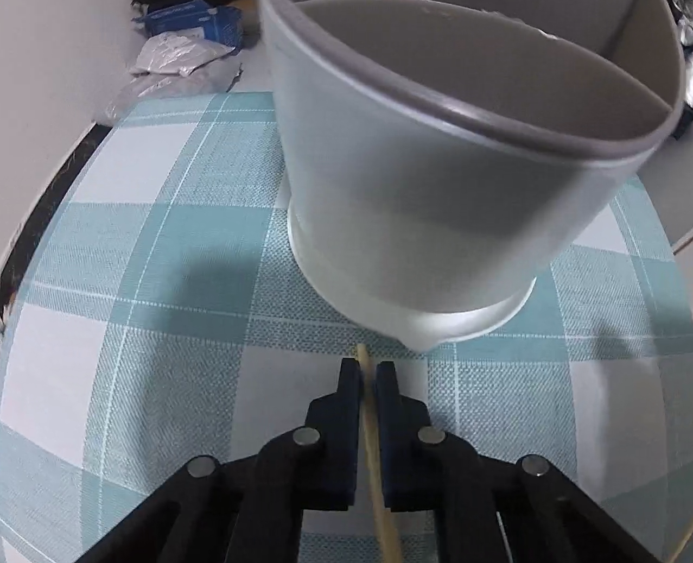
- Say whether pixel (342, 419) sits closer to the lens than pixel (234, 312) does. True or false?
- true
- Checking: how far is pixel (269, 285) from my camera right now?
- 0.143m
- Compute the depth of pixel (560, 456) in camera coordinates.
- 0.109m
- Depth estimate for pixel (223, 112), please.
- 0.202m
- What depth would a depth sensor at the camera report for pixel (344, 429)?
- 0.082m
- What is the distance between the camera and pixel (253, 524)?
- 0.049m
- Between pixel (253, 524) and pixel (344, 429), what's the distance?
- 0.038m
